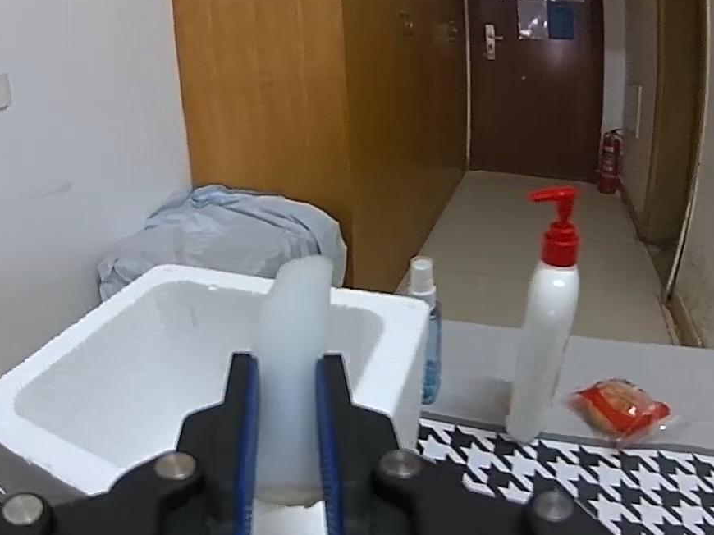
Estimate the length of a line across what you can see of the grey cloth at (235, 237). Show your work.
Actual size ≈ 65.6 cm
Opposite edges: (118, 245), (340, 231)
Size in pixels = √((340 − 118)² + (245 − 231)²) = 222 px
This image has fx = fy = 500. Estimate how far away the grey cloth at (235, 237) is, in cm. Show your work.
Distance = focal length × actual size / size in pixels = 500 × 65.6 / 222 = 147.7 cm
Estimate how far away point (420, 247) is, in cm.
247.3
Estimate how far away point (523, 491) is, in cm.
30.2
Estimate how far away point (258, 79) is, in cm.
148.7
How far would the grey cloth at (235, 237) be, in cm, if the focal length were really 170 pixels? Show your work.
Distance = focal length × actual size / size in pixels = 170 × 65.6 / 222 = 50.2 cm
